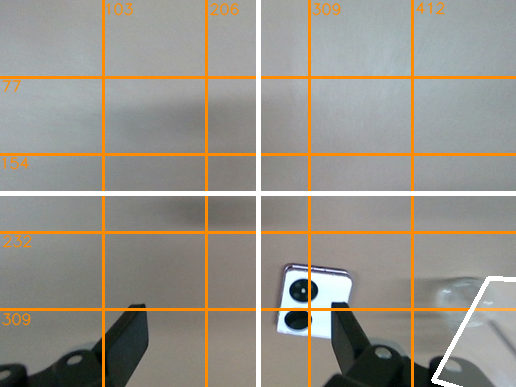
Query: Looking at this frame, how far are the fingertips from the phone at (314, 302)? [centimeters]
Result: About 22.6 centimeters.
